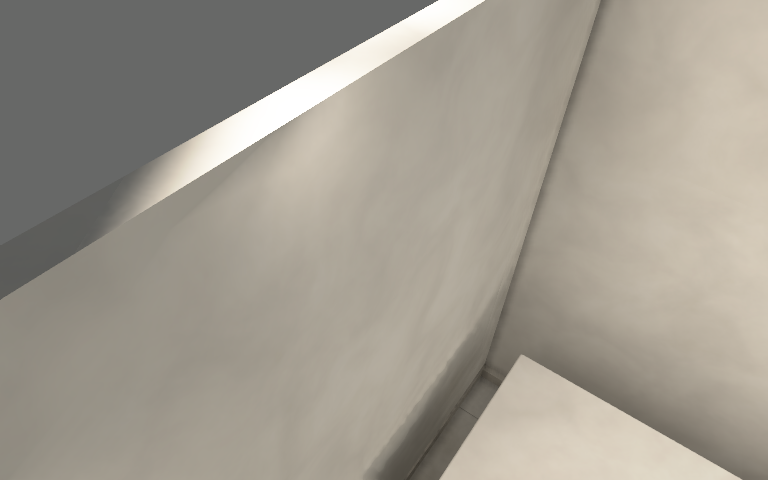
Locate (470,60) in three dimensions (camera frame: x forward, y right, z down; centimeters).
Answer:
(122.9, 18.7, -38.8)

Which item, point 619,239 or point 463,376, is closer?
point 619,239

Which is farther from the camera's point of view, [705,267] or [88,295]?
[705,267]

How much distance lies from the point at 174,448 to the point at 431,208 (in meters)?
0.806

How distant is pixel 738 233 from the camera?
2.059m

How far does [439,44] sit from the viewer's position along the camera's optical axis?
3.529 ft

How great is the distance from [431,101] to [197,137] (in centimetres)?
54.7

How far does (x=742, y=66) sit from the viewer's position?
5.776ft

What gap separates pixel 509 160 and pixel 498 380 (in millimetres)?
1874

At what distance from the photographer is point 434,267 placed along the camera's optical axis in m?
1.688

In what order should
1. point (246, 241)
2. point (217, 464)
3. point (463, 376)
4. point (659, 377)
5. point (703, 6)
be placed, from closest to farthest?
1. point (246, 241)
2. point (217, 464)
3. point (703, 6)
4. point (659, 377)
5. point (463, 376)

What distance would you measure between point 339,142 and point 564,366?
96.54 inches

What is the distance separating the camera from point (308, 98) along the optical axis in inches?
33.37

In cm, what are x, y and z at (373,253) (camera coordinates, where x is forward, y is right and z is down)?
(126.1, -2.3, 3.0)

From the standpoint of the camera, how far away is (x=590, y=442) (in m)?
2.303

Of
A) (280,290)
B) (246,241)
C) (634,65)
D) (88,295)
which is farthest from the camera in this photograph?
(634,65)

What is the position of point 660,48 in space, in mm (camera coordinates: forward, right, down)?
(1870, 910, -630)

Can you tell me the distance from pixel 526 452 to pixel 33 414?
1.982 m

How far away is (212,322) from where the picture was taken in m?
0.866

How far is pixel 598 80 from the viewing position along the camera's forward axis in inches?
80.70

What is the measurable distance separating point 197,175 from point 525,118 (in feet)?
4.286

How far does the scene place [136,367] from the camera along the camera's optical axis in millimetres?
766

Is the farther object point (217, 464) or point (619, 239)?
point (619, 239)
